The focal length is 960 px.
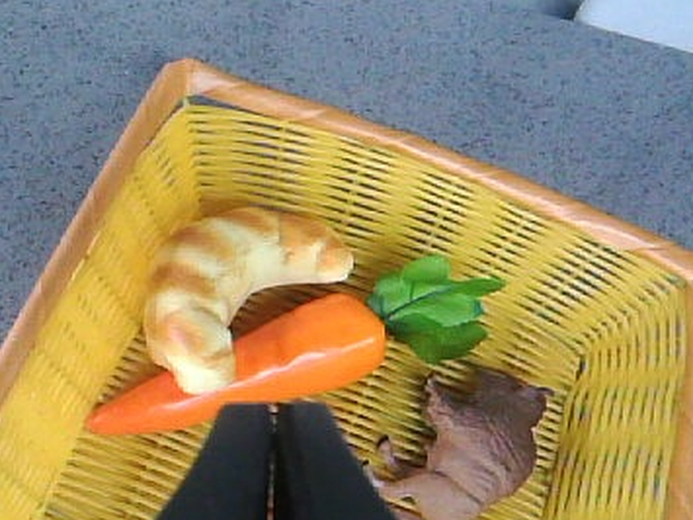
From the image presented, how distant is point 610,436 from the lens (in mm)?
464

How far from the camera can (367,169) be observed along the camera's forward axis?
47.2 centimetres

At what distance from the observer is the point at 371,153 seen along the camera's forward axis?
0.467 meters

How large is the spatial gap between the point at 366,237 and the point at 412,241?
2.4cm

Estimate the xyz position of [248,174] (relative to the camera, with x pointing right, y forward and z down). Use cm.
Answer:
(-4.9, 47.8, -4.3)

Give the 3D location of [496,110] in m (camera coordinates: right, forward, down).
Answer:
(0.088, 0.574, -0.088)

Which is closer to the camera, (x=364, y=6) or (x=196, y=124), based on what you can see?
(x=196, y=124)

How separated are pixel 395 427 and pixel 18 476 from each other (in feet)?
0.578

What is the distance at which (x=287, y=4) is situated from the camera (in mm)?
573

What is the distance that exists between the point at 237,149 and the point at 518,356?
0.176 metres

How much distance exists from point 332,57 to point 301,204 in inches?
4.74

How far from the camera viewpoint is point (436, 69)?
0.578 metres

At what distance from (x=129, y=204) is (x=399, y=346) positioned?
0.152 metres

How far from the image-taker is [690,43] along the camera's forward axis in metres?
0.621

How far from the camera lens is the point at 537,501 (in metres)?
0.469

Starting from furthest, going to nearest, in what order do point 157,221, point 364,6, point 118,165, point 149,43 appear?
point 364,6, point 149,43, point 157,221, point 118,165

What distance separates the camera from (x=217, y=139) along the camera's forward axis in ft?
1.535

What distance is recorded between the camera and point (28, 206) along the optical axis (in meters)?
0.477

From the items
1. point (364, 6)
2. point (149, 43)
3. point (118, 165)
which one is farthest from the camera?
point (364, 6)

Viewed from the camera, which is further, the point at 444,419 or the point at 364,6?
the point at 364,6

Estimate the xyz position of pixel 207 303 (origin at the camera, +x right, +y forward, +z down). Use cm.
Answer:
(-6.0, 41.4, 1.9)

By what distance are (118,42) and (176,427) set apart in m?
0.231

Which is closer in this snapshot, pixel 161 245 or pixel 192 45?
pixel 161 245
